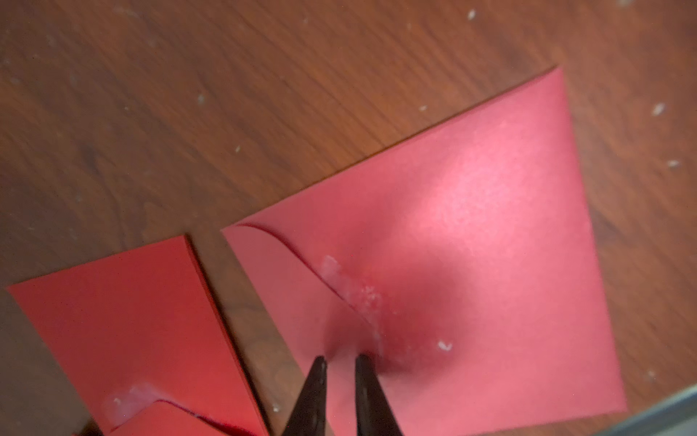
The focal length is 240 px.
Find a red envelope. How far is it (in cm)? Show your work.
Pixel: (427, 261)
Opposite edges: (263, 303), (593, 239)
Apparent span = sqrt((593 - 263)^2 + (303 - 239)^2) = 336 px
True span ≈ 11.0 cm
Depth = focal length * true span / apparent span = 240 * 11.0 / 336 = 7.9 cm
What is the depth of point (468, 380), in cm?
9.2
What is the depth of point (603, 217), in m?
0.07
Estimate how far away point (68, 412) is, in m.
0.15
